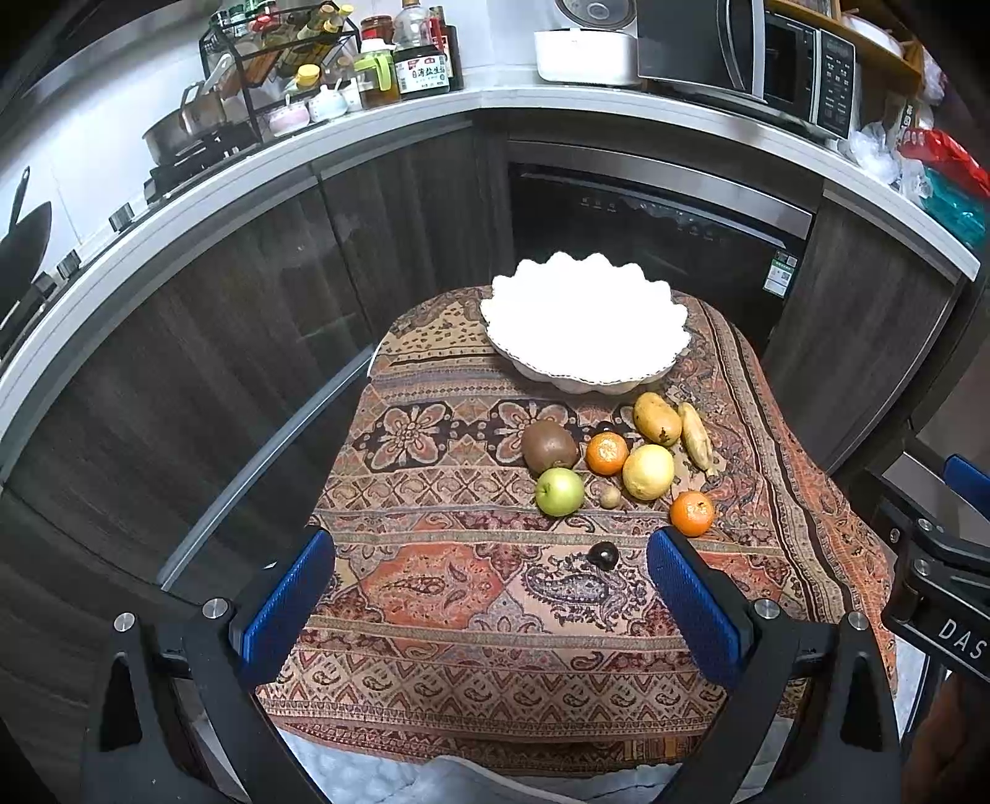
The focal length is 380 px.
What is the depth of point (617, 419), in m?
0.444
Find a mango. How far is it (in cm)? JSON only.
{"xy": [656, 418], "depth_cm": 40.0}
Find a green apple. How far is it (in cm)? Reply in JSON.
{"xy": [559, 491], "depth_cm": 34.9}
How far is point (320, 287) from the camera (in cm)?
49.9
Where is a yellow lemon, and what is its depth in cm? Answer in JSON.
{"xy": [648, 471], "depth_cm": 34.4}
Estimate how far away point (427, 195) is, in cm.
58.4
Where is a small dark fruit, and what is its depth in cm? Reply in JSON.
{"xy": [602, 555], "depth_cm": 32.4}
